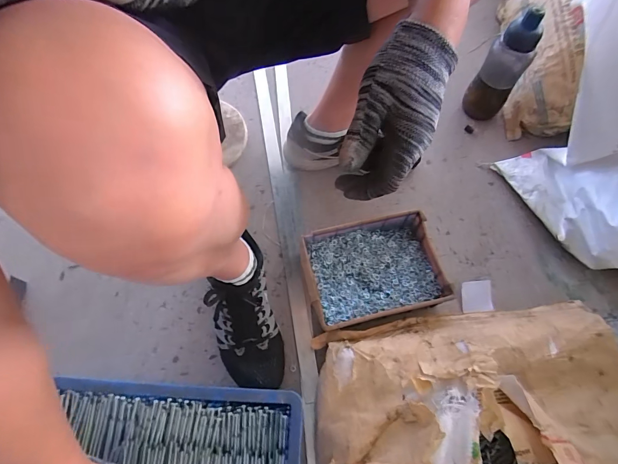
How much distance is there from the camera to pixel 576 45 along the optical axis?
70.7 cm

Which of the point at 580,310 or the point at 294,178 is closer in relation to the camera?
the point at 580,310

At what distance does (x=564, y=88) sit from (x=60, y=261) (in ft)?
3.663

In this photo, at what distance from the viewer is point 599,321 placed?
51.5 centimetres

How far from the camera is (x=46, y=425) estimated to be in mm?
307

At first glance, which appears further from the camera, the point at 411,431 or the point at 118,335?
the point at 118,335

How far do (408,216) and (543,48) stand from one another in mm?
530

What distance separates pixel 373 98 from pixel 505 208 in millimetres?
574

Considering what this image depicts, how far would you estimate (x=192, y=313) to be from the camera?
0.616m

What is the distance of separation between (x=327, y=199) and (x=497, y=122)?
1.585 feet

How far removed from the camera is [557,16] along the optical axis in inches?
29.95

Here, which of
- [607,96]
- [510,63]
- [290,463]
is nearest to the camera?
[290,463]

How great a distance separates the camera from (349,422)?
18.77 inches

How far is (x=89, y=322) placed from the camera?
2.024 ft

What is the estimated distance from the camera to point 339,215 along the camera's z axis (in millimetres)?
691

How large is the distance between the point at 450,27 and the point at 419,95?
0.058 metres

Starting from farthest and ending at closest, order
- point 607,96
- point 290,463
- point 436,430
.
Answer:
point 607,96 > point 290,463 > point 436,430

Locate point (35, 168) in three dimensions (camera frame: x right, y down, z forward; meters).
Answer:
(-0.120, -0.028, 0.151)

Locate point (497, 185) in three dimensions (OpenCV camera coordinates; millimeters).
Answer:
(417, -102, 729)

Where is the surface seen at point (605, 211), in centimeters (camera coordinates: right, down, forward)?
(50.8, -3.4, 55.9)

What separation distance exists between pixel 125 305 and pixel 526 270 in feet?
2.528

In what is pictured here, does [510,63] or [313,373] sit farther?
[510,63]

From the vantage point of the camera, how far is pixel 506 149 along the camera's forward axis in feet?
2.581
